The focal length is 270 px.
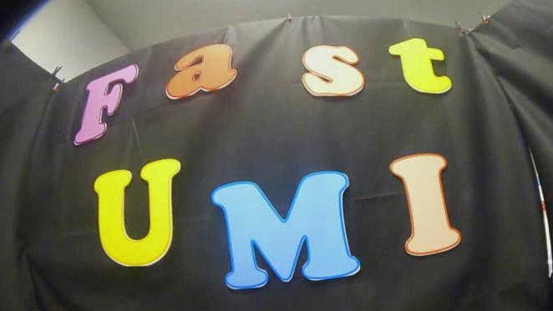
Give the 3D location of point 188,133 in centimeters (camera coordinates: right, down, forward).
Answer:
(-25.5, -8.2, 74.9)

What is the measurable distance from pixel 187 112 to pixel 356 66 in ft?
1.740

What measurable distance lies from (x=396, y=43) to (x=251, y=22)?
0.529 m

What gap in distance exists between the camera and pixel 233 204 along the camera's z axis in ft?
2.165

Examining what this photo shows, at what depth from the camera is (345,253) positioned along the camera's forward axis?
0.589 meters

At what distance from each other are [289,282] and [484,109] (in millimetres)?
857

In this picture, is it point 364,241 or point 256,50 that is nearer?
point 364,241

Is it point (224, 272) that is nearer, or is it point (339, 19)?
point (224, 272)

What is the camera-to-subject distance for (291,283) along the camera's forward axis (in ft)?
1.901

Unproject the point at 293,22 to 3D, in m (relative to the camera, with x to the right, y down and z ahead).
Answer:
(0.025, -0.564, 0.888)

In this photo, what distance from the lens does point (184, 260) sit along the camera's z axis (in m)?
0.630

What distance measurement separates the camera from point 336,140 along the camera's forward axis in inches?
27.50

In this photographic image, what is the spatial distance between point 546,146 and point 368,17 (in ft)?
2.684

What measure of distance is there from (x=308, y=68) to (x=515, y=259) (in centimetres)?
90.9

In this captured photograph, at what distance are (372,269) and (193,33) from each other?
42.86 inches

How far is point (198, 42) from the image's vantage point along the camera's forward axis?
882mm

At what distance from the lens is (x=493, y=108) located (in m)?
0.668

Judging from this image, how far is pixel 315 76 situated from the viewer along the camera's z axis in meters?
0.780

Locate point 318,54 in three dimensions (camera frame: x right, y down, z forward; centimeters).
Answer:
(11.3, -37.5, 81.2)

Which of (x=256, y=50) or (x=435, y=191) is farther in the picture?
(x=256, y=50)

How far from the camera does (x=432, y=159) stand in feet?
2.144
